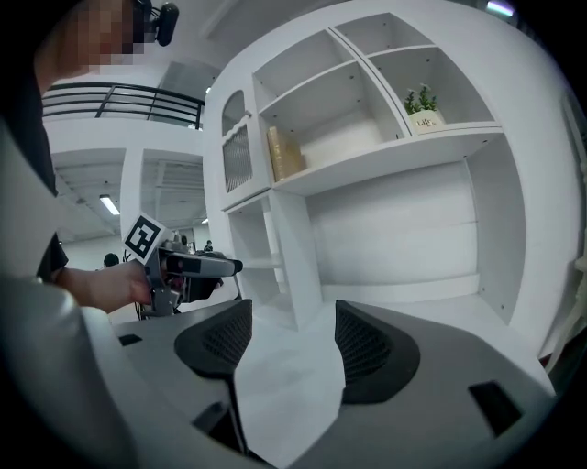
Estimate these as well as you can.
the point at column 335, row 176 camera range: 16.5 inches
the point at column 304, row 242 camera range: 21.8 inches
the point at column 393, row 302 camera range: 18.2 inches
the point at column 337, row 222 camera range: 23.8 inches
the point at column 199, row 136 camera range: 60.9 inches
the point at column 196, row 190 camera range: 108.9 inches
